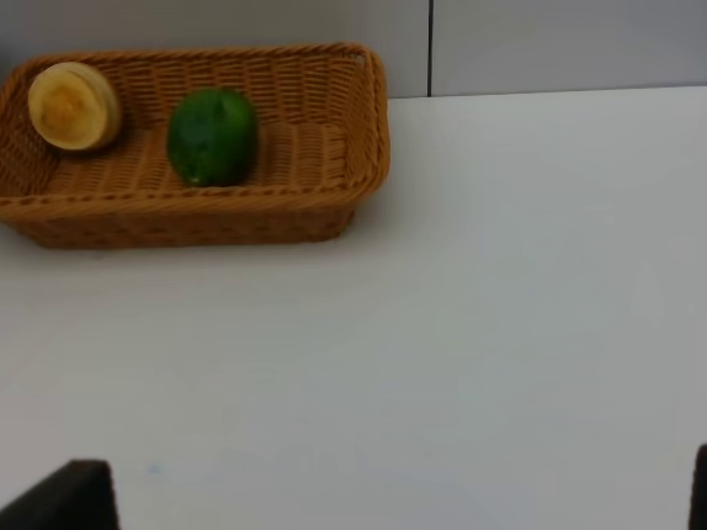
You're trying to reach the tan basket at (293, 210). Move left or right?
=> Left
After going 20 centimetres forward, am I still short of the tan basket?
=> Yes
